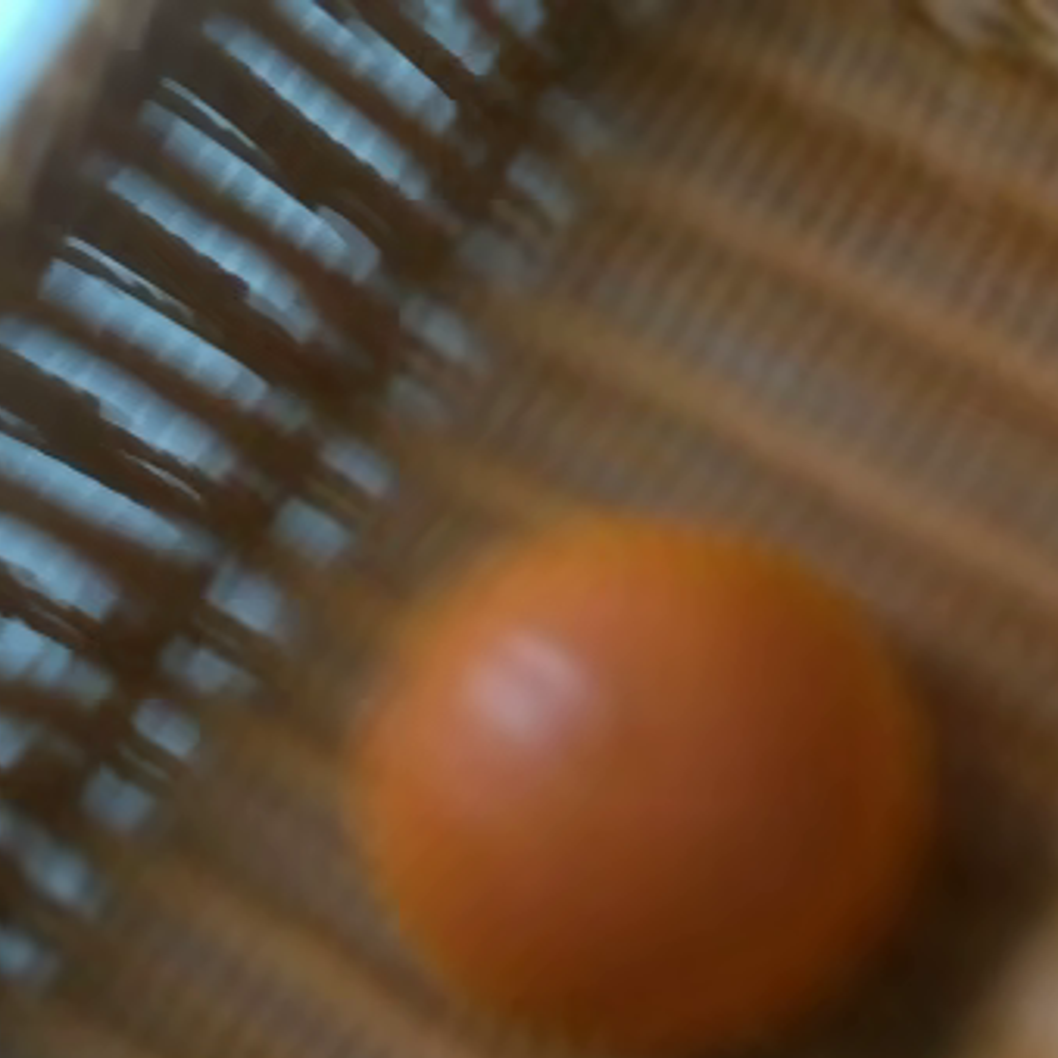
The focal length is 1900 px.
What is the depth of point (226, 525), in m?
0.27
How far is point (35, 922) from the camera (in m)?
0.27
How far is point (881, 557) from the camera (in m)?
0.27
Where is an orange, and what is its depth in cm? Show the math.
Position in the image: (635, 784)
Endpoints: (542, 1031), (746, 545)
Span in pixels = √((746 − 542)² + (1031 − 545)²) = 527 px
Physical span ≈ 6.5 cm
Depth = focal length × physical span / span in pixels = 1900 × 6.5 / 527 = 23.4 cm
